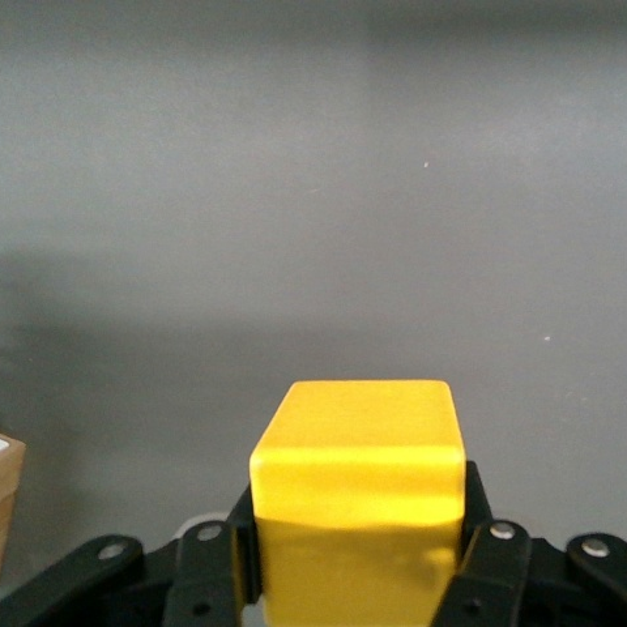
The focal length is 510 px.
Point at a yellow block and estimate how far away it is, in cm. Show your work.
Position in the image: (357, 466)
Edge pixels: (255, 504), (463, 502)
Size in the image = sqrt((463 - 255)^2 + (504 - 502)^2) = 208 px
Actual size ≈ 4.9 cm
Distance = focal length * actual size / size in the image = 510 * 4.9 / 208 = 12.0 cm
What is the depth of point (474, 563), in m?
0.101
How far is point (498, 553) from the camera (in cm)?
10.7
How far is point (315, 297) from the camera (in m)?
0.592
